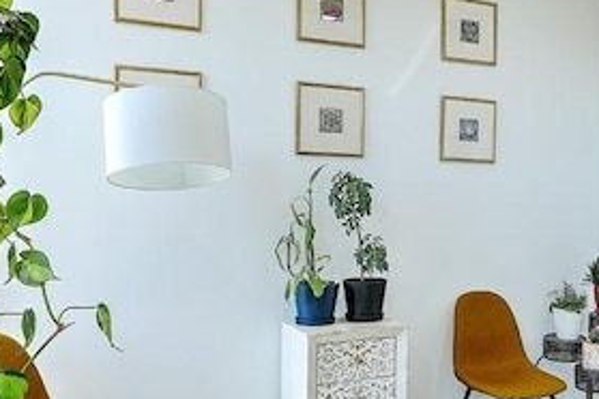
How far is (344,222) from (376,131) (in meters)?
0.48

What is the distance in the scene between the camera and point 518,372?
133 inches

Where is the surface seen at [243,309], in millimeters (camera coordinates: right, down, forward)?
(-222, 482, 3253)

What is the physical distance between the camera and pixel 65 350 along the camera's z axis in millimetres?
3041

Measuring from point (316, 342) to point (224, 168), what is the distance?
100 cm

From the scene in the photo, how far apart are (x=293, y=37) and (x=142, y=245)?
3.66 ft

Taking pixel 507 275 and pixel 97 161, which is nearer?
pixel 97 161

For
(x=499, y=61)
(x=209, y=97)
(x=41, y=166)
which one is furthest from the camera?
(x=499, y=61)

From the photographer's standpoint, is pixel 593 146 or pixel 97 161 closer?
pixel 97 161

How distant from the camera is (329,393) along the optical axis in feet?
9.94

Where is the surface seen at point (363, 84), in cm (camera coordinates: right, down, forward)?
(32, -55, 343)

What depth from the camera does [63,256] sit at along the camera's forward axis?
3.03 metres

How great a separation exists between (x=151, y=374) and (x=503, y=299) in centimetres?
174

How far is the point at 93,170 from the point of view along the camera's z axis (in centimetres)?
306

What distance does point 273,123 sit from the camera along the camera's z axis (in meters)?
3.28

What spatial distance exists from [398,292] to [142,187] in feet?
4.71

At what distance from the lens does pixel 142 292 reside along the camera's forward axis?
3123mm

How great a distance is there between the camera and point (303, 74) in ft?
10.9

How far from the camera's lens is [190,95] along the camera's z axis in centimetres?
226

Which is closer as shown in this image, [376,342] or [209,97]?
[209,97]

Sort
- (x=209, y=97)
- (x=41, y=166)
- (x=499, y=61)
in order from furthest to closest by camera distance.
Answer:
(x=499, y=61) → (x=41, y=166) → (x=209, y=97)

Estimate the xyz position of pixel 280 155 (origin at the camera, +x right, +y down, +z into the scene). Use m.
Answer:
(-0.07, -0.20, 3.28)

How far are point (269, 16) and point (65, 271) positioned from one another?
136cm
